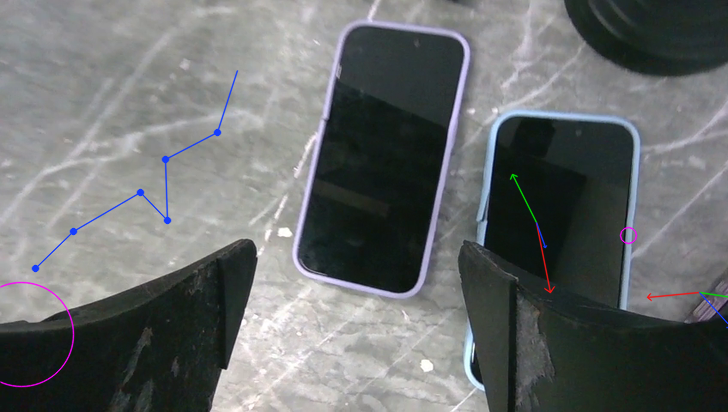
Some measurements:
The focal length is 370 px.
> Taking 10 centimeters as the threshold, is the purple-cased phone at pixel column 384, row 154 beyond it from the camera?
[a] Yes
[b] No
[a]
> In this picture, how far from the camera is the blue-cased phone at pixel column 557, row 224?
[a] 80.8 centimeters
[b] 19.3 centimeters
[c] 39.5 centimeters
[b]
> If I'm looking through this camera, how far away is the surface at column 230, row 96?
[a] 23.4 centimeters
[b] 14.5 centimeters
[a]
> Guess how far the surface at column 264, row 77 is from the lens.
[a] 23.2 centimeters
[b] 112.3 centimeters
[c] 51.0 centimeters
[a]
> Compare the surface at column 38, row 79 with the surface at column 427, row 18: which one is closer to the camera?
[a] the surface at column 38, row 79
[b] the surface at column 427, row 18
[b]
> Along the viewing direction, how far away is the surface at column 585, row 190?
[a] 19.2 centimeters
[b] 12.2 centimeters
[a]
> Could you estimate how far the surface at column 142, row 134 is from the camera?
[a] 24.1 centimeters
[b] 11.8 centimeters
[a]
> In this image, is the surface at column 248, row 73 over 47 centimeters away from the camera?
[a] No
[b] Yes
[a]
